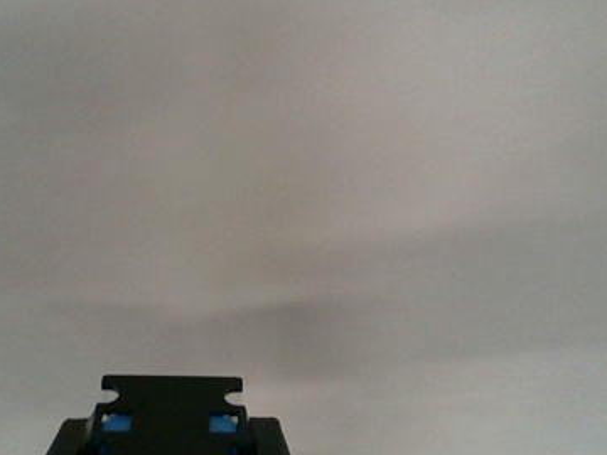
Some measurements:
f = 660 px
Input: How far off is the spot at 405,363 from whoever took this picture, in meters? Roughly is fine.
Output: Its depth is about 0.21 meters.
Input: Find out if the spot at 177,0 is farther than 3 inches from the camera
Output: Yes
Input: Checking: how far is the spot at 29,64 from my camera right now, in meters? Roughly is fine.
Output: 0.16 meters from the camera.
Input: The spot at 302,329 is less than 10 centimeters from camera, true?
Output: No
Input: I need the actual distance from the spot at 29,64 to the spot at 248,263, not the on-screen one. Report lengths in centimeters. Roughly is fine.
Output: About 8 centimeters, straight-line.
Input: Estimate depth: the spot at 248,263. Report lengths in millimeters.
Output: Roughly 191 millimeters.
